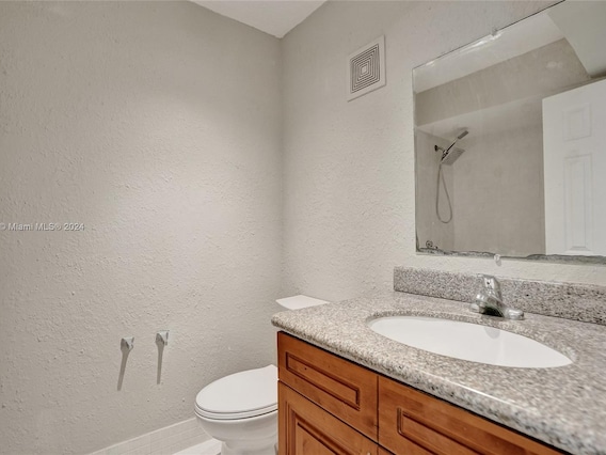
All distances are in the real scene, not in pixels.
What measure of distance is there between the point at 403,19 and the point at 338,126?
0.53 metres

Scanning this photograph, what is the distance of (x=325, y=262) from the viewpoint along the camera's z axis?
1.72m

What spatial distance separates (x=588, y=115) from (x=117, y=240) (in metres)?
1.84

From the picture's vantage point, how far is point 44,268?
1.27 metres

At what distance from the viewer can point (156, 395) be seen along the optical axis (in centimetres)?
154

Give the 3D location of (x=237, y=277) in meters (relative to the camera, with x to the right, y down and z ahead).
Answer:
(-0.41, 0.30, 1.85)

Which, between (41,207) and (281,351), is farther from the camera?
(41,207)

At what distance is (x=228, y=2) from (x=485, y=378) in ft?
6.71

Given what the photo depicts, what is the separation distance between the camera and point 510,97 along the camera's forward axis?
3.49ft

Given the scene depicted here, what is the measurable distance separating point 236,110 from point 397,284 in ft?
4.50

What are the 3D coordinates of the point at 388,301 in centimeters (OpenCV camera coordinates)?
(31, 27, 114)

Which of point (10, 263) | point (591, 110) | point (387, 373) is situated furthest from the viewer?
point (10, 263)

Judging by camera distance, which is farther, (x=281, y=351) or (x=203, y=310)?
(x=203, y=310)

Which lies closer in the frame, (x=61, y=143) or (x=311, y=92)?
(x=61, y=143)

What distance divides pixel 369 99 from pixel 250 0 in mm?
912

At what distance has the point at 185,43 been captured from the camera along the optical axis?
1.67 m

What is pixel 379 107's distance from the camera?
145cm

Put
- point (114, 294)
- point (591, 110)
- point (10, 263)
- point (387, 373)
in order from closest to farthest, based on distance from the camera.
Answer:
point (387, 373), point (591, 110), point (10, 263), point (114, 294)

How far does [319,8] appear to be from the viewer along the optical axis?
5.73 ft

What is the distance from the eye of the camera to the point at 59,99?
131 centimetres

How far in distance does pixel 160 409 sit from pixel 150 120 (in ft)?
4.94

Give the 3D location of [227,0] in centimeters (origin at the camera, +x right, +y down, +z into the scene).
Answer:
(-42, -126, 167)

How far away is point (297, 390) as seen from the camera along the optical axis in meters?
0.89
